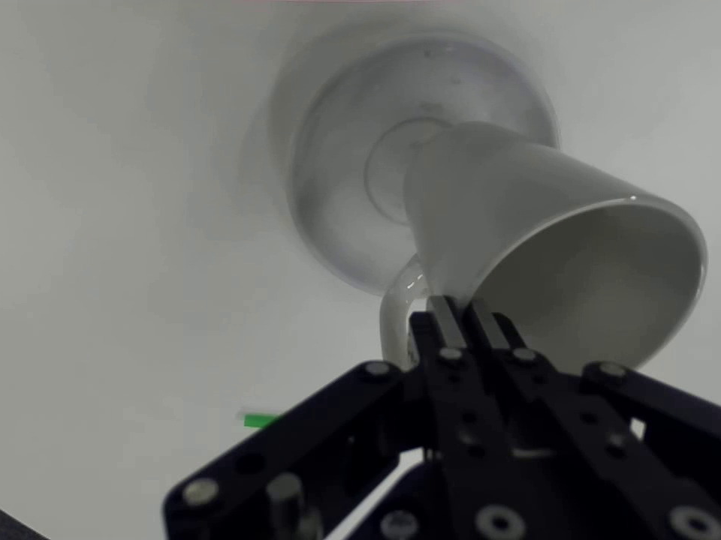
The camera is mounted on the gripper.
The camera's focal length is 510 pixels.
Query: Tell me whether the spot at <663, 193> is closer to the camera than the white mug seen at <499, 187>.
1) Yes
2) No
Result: 2
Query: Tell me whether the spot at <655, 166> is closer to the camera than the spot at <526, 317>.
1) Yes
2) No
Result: 2
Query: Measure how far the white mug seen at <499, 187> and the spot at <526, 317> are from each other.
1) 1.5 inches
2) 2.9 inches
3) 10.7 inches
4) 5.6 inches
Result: 2
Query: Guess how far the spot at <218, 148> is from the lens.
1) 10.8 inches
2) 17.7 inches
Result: 1
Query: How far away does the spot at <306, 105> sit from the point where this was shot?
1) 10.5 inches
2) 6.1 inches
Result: 1
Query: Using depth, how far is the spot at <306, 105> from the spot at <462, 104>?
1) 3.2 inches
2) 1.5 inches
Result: 1
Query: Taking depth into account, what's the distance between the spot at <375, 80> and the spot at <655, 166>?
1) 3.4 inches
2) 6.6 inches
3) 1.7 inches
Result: 2
